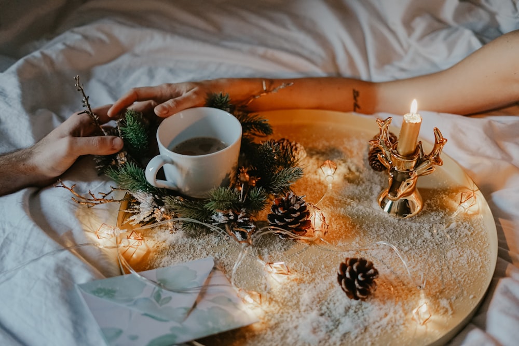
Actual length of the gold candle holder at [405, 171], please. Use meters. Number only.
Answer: 0.104
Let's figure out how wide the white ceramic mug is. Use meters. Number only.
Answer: 0.094
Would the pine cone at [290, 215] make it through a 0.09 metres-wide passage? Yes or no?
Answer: Yes.
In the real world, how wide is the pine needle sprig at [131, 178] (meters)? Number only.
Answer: 0.028
